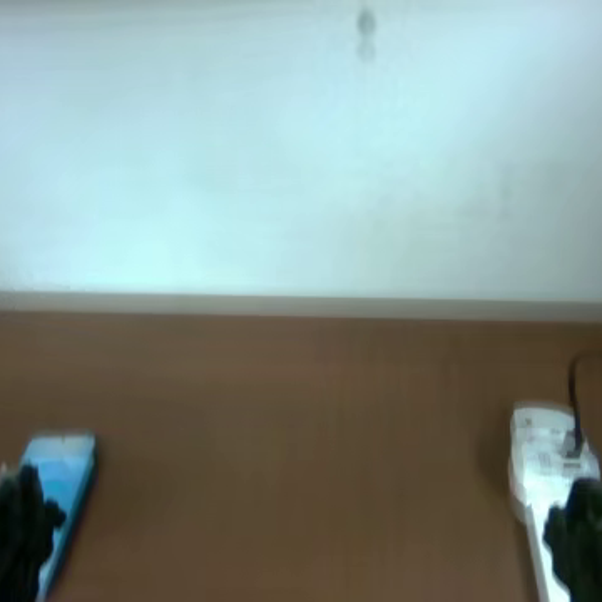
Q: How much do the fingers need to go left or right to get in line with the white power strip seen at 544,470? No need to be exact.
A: 8 in to the right
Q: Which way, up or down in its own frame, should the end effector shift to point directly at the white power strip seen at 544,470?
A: down
